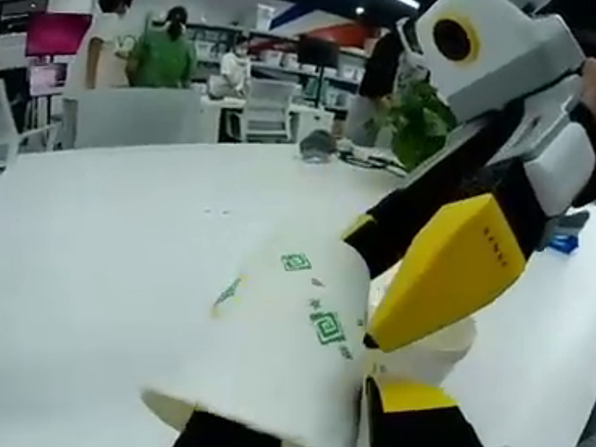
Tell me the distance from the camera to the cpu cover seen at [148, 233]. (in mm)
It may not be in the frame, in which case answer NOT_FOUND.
NOT_FOUND
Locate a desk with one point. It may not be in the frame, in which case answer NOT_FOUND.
[37, 300]
